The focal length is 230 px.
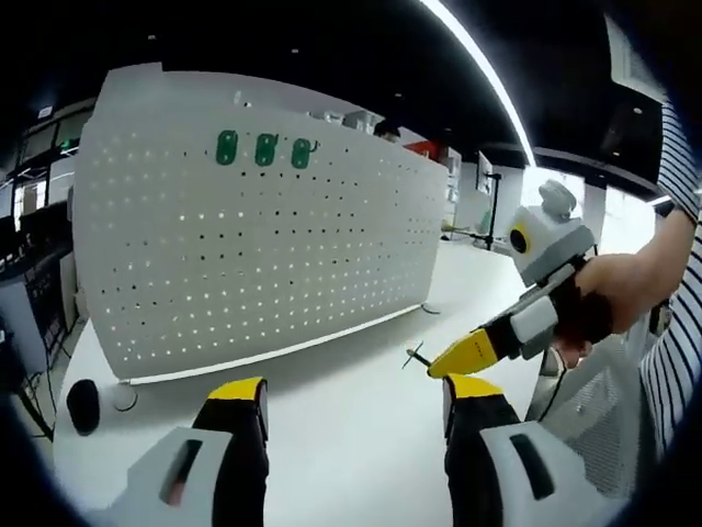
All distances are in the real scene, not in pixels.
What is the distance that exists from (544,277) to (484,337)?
3.58 inches

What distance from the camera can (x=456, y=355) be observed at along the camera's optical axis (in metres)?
0.138

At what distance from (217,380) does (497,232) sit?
527.6cm

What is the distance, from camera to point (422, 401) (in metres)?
0.291

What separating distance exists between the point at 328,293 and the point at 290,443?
248 millimetres

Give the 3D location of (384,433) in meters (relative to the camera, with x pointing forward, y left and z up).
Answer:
(0.236, -0.039, -0.202)

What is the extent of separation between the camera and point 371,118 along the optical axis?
2.579m

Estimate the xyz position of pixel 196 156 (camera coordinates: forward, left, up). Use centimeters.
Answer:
(20.3, 18.3, 13.3)

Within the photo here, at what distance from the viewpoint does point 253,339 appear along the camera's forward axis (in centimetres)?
32.7

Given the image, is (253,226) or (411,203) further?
(411,203)

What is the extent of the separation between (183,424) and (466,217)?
16.995 feet

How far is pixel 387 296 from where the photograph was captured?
503mm

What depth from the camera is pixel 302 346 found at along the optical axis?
39.6 cm

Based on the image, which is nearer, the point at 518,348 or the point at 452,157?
the point at 518,348

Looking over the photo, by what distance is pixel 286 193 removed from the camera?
295 millimetres

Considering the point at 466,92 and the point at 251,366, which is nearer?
the point at 251,366

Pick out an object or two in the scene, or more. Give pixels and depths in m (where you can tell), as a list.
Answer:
- table (329, 427): 0.239 m
- small hook (414, 355)
- mounting plate (252, 221): 0.277 m

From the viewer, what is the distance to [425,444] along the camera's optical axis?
0.217 m
